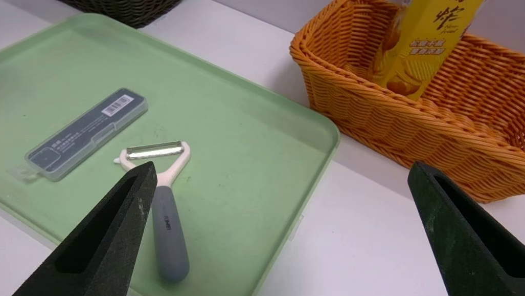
From end to end, how long is the case at pixel column 86, row 133? Tell me briefly.
=> around 12.5 centimetres
What's the z-distance of the peeler at pixel column 168, row 204 from the camera? Answer in a sentence.
=> It's about 27.3 centimetres away.
Camera distance of the orange basket at pixel column 434, row 133? Tell me briefly.
=> Around 29.2 centimetres.
